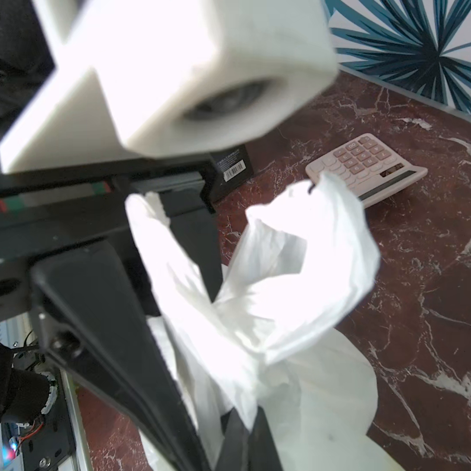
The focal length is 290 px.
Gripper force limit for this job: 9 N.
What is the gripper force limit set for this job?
9 N.
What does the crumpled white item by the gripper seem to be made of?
It seems to be made of thin plastic or soft tissue-like material.
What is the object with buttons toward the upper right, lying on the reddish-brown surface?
A calculator.
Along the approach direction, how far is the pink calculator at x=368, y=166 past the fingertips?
It's 38 centimetres.
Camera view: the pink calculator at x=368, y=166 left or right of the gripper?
Right, I think.
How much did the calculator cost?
Can't tell from the photo.
